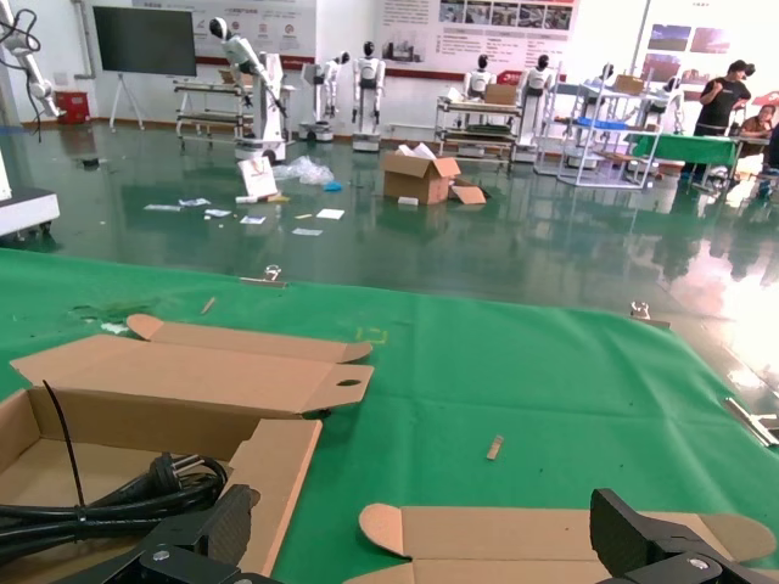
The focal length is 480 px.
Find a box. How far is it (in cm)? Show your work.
Pixel: (412, 177)
Edges: (385, 175), (448, 182)
Size in the image = sqrt((448 - 385)^2 + (182 - 175)^2) = 63 px
Physical size: about 56.3 cm
Depth = focal length * physical size / size in the image = 480 * 56.3 / 63 = 429.0 cm
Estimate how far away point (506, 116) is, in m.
5.613
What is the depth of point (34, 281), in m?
0.697
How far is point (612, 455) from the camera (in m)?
0.453
